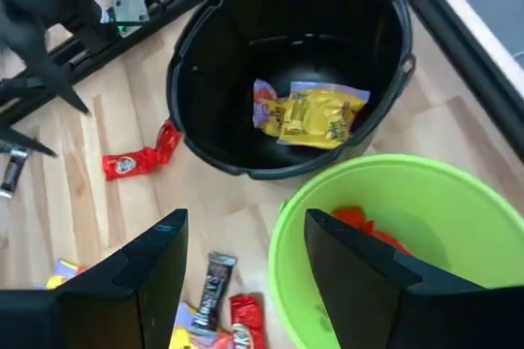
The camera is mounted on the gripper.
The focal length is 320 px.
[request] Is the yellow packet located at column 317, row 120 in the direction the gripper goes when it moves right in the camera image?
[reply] yes
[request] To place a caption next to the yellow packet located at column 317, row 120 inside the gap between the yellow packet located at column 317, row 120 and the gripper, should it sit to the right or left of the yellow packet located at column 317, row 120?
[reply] left
